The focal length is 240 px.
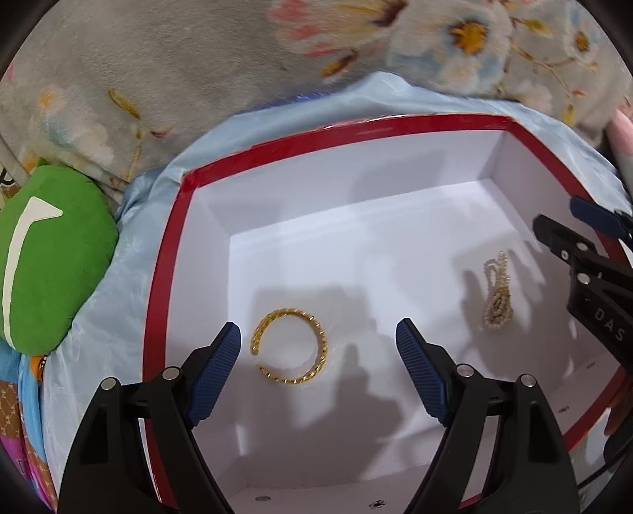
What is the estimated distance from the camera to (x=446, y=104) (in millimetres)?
235

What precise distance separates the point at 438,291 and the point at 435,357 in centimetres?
11.3

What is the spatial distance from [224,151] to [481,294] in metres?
0.32

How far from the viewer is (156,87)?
7.83 inches

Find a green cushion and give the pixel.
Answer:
(52, 245)

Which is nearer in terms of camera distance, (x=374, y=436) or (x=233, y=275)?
(x=374, y=436)

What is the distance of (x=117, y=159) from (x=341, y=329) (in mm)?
407

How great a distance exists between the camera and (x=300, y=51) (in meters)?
0.21

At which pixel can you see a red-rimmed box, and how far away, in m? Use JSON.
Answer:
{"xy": [166, 253], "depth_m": 0.139}

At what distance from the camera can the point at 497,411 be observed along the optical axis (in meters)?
0.05

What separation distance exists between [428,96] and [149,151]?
407 millimetres

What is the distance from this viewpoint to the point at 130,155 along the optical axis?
0.901 feet

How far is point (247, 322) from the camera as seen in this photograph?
7.50 inches

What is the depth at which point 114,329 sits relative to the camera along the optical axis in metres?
0.20

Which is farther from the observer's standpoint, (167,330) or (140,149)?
(140,149)

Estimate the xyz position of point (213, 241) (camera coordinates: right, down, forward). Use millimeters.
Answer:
(-92, -14, 203)

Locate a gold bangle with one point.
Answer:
(291, 348)

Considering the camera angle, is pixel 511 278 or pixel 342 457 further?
pixel 511 278

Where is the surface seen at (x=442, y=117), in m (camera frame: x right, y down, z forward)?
(0.110, -0.122, 0.167)

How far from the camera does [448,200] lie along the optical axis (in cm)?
22.1
